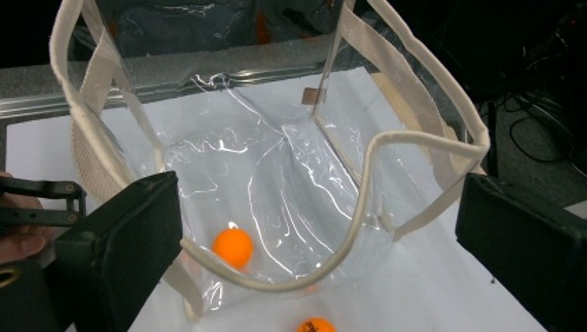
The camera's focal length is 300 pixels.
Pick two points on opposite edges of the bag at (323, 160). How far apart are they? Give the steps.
Actual size ≈ 23.4 cm
Edge pixels: (75, 160), (479, 160)
Size in the image = 479 − 75 = 404 px
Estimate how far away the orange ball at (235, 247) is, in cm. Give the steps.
Actual size ≈ 3.8 cm
Edge pixels: (220, 234), (250, 259)
Size in the image = √((250 − 220)² + (259 − 234)²) = 39 px
Depth = focal length × actual size ÷ size in the image = 300 × 3.8 ÷ 39 = 29.2 cm
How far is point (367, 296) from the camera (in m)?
0.31
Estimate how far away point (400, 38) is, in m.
0.22
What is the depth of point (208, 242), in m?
0.32
